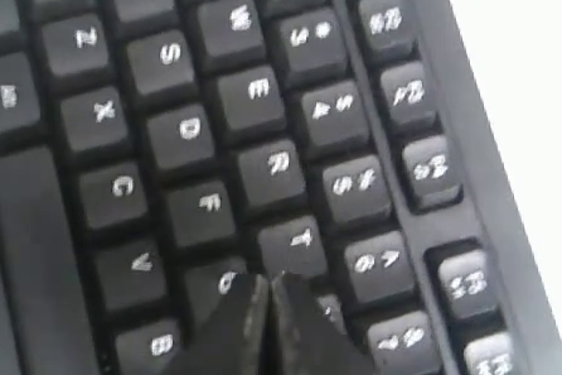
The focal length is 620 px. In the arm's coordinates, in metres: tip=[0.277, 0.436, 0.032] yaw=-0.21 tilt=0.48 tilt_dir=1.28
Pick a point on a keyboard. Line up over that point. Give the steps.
Keyboard: pixel (163, 99)
Spot straight below the gripper: (261, 334)
Gap right in the picture ≈ -0.025 m
Gap up in the picture ≈ 0.056 m
Picture right, in the arm's axes = (cos(yaw), sin(yaw)) = (cos(-0.21), sin(-0.21)) = (0.978, -0.208)
Picture up, in the arm's axes = (-sin(yaw), cos(yaw)) = (0.208, 0.978)
Move = gap right × picture right + gap up × picture up = -0.025 × (0.978, -0.208) + 0.056 × (0.208, 0.978) = (-0.013, 0.060) m
Target = tip + move = (0.277, 0.436) + (-0.013, 0.060) = (0.264, 0.496) m
Length of the move = √((-0.013)² + 0.060²) = 0.061 m
Lined up before moving (within 0.02 m)? 0.061 ≥ 0.02, so no
